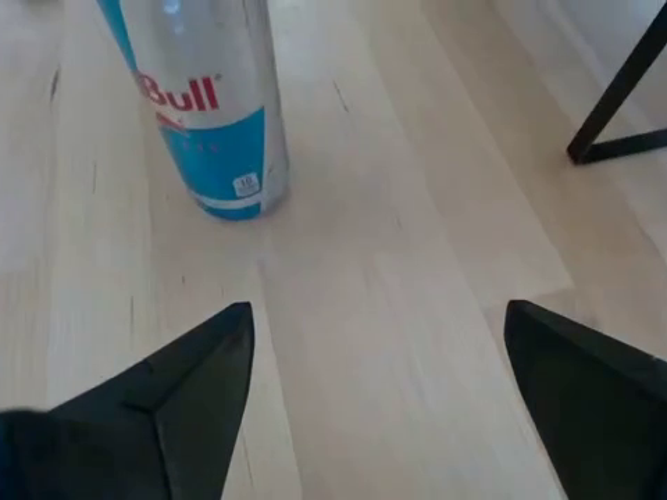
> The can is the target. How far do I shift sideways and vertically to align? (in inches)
left 2.1, up 2.6
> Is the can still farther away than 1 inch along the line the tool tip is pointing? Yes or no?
yes
